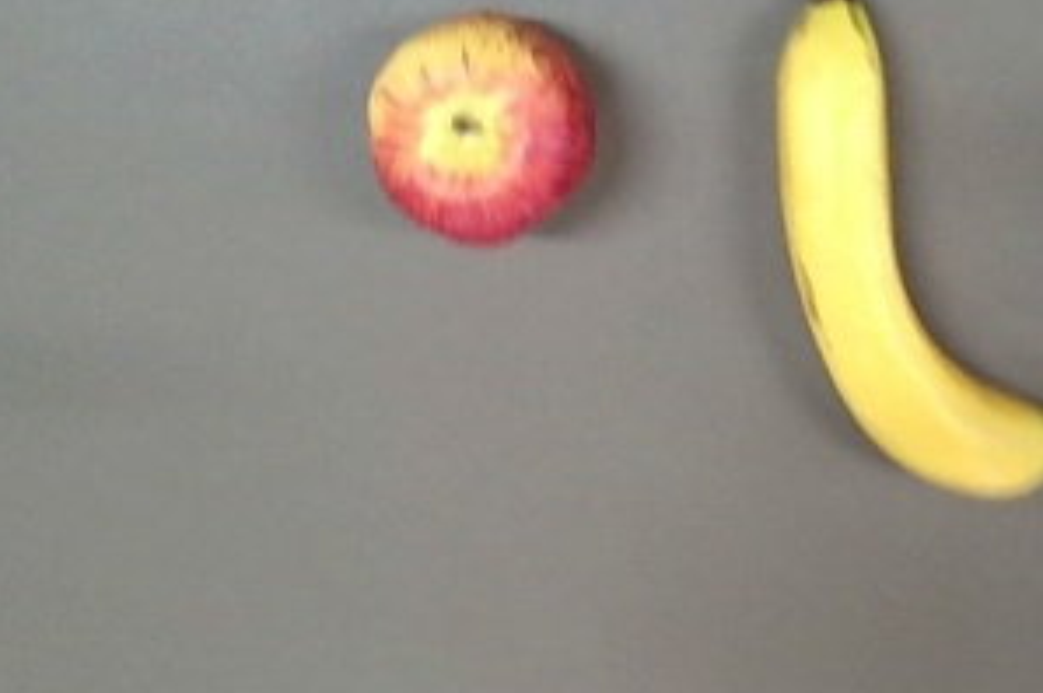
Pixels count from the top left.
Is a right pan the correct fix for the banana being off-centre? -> Yes.
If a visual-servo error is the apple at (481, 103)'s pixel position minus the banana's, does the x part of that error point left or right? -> Left.
